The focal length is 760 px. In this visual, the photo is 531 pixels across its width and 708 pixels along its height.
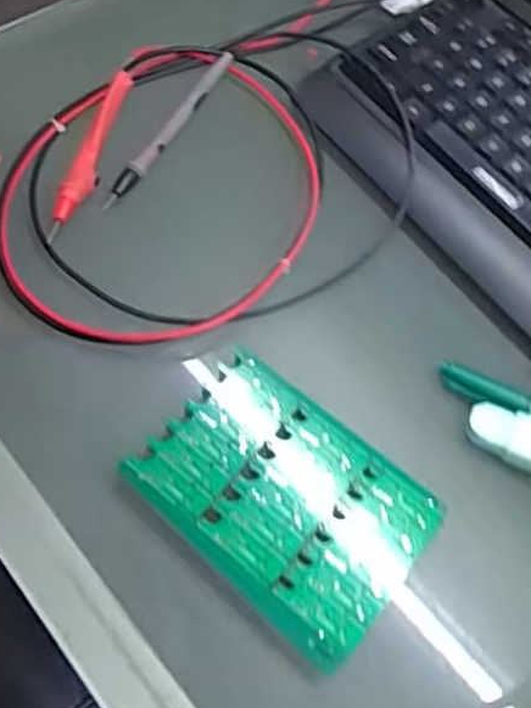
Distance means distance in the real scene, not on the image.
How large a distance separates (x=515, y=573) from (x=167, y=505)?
18.3 cm

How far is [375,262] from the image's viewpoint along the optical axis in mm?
441

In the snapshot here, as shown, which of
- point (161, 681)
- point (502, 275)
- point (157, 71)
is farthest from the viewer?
point (157, 71)

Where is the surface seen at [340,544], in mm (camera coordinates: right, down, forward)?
(34, 87, 358)

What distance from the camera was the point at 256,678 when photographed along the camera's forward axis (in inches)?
13.89

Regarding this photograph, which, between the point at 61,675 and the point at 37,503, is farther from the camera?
the point at 61,675

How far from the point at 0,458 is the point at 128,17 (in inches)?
13.73

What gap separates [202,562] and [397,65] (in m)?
0.330

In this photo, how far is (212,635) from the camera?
0.359m

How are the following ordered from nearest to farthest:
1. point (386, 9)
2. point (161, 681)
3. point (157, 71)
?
point (161, 681) → point (157, 71) → point (386, 9)

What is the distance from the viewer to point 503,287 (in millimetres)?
432

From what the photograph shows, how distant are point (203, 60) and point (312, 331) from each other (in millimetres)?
212

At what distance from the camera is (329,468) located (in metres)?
0.373

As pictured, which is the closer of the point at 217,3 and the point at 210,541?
the point at 210,541

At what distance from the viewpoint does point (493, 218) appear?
43.9 centimetres

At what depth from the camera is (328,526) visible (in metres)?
0.362

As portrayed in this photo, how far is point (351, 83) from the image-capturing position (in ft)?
1.565

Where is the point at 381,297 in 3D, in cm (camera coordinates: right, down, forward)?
(6.6, -3.3, 43.2)

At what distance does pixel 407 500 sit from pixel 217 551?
0.304 feet

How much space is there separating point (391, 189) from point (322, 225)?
4.8cm

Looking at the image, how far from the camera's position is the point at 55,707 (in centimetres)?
53.3

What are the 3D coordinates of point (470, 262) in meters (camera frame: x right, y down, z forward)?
(0.119, -0.054, 0.439)
